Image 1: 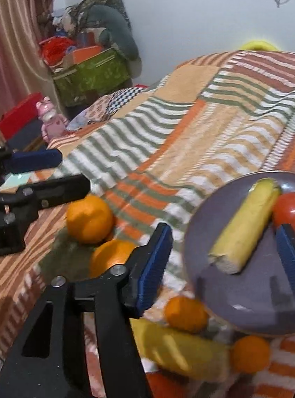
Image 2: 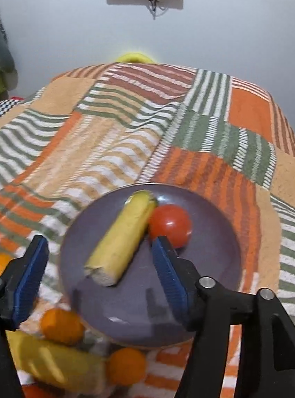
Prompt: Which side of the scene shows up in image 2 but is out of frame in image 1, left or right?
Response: right

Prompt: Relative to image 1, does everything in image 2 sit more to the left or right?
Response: left

